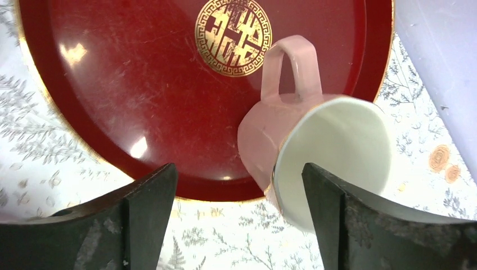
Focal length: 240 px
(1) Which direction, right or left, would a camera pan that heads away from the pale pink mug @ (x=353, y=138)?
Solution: left
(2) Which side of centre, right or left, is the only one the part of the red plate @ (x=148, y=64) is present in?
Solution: left
